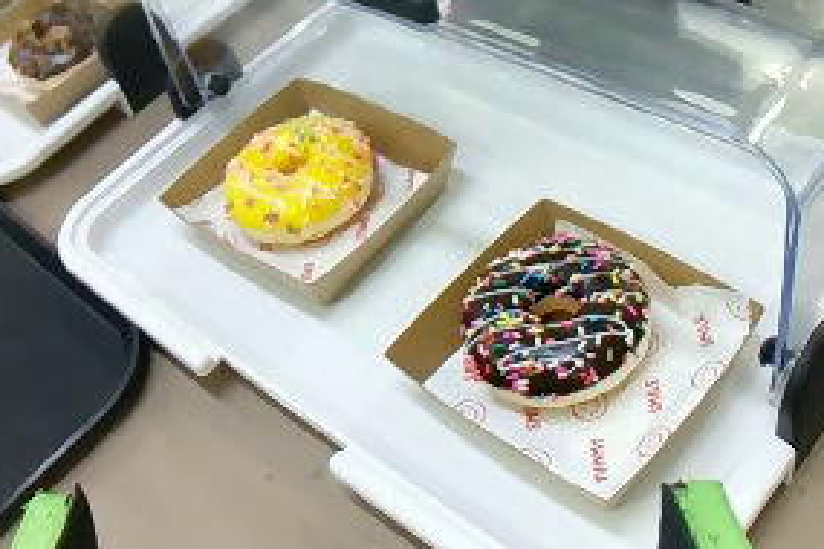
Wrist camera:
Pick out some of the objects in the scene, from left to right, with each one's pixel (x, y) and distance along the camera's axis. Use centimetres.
yellow donut: [299, 180], 60.4 cm
cardboard food box: [417, 160], 62.7 cm
chocolate sprinkle donut: [556, 316], 51.2 cm
cardboard food box: [701, 327], 50.1 cm

